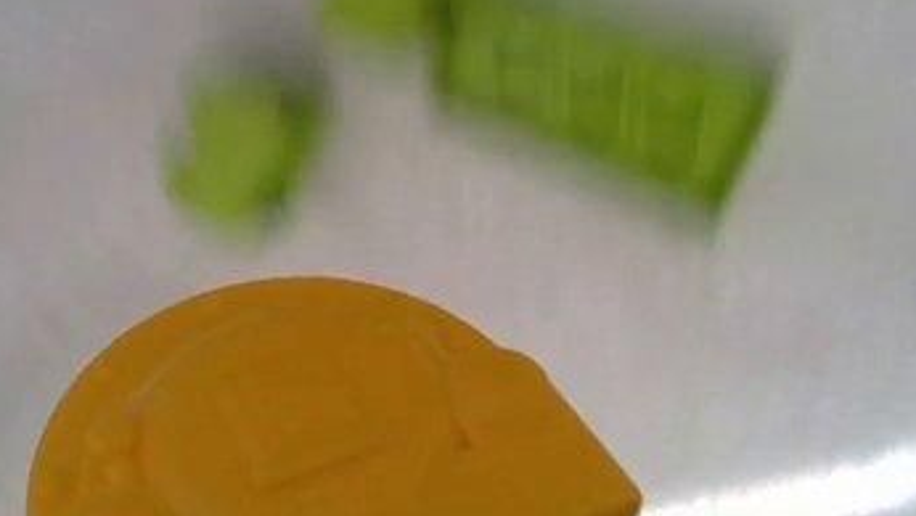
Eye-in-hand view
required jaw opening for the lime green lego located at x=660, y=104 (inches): 1
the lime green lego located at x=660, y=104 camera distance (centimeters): 20
